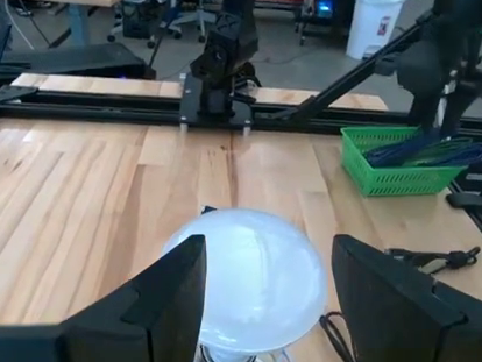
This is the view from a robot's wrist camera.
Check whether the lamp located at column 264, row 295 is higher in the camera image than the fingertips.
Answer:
No.
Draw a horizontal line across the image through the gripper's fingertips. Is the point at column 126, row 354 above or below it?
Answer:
Below.
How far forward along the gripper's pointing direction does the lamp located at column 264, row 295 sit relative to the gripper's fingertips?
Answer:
Approximately 7.0 centimetres.
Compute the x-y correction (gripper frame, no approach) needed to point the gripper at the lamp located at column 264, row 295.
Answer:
0.4 centimetres right; 6.4 centimetres down.
